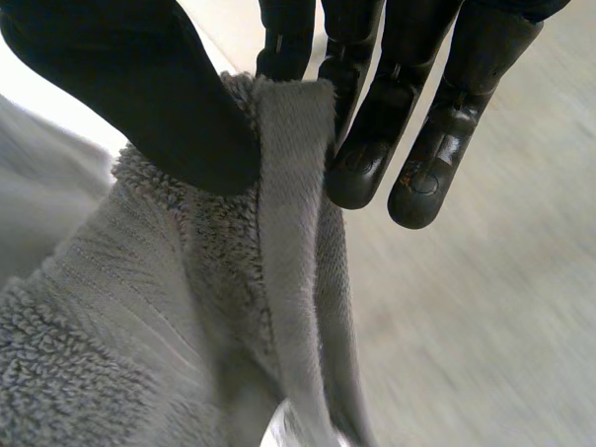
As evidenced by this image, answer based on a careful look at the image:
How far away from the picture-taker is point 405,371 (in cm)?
57.2

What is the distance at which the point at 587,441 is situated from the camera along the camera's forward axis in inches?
18.29

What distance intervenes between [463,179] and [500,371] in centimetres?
28.9

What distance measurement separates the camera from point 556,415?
19.03 inches

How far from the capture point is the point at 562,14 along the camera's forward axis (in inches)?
25.16

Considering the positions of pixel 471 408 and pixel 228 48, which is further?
pixel 228 48

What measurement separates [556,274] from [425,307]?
0.18 metres

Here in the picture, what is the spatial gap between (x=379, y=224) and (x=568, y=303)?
285 mm

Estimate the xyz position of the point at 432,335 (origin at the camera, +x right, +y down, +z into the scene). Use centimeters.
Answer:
(19.7, 16.3, 57.2)

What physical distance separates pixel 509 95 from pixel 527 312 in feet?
1.15

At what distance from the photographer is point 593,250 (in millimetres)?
521

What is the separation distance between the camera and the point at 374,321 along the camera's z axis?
2.014 ft

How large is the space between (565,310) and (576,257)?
2.94 inches

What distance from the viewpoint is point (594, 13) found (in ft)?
2.03

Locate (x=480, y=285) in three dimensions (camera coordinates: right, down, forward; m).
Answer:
(0.264, 0.090, 0.565)

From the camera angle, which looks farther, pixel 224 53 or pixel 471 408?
pixel 224 53

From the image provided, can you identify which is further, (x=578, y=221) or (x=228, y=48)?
(x=228, y=48)

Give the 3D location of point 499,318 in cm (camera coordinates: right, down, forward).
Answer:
(28.1, 13.2, 54.2)

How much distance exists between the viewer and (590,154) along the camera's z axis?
0.56 m

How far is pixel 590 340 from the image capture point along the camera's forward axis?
0.49 metres

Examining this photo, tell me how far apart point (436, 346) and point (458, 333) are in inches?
1.44
